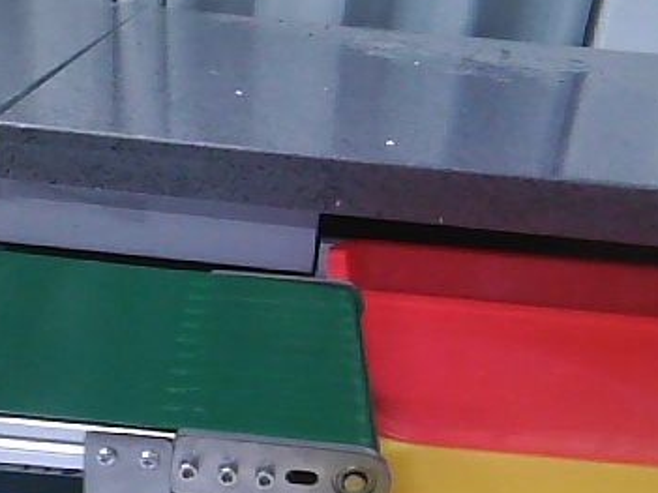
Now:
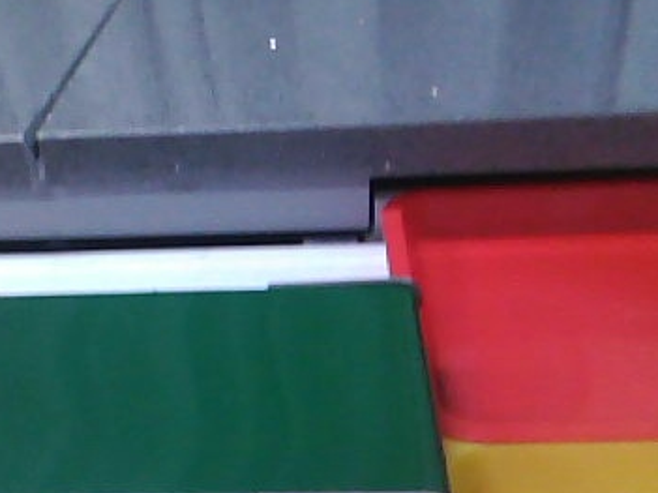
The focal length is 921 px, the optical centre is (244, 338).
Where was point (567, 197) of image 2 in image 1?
[506, 260]
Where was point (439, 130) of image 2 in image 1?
[392, 172]
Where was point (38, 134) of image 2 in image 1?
out of view
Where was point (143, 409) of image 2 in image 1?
[66, 354]
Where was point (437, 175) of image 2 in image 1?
[385, 219]
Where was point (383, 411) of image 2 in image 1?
[317, 382]
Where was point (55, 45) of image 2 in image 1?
[23, 65]
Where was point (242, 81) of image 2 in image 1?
[205, 113]
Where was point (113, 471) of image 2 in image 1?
[26, 400]
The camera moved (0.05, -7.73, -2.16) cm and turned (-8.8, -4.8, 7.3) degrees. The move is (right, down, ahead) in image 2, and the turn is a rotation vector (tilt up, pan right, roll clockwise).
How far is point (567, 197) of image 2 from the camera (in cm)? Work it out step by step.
Match in image 1: (506, 260)
Lens distortion: small
Corrected for the turn = (506, 260) rotated by (8.8, 4.8, -7.3) degrees = (578, 70)
Parallax in y = 70 − 197 = -127 px
Pixels from centre = 70 − 338 = -268 px
Depth = (focal length × move down − pixels from centre × move ahead) ÷ parallax = (921 × (-7.73) − (-268) × (-2.16)) ÷ (-127) = (-7119.33 − 578.88) ÷ (-127) = -7698.21 ÷ (-127) = 60.6 cm
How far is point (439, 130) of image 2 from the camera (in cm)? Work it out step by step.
Match in image 1: (392, 172)
Lens distortion: small
Corrected for the turn = (392, 172) rotated by (8.8, 4.8, -7.3) degrees = (447, -7)
Parallax in y = -7 − 130 = -137 px
Pixels from centre = -7 − 338 = -345 px
Depth = (focal length × move down − pixels from centre × move ahead) ÷ parallax = (921 × (-7.73) − (-345) × (-2.16)) ÷ (-137) = (-7119.33 − 745.2) ÷ (-137) = -7864.53 ÷ (-137) = 57.4 cm
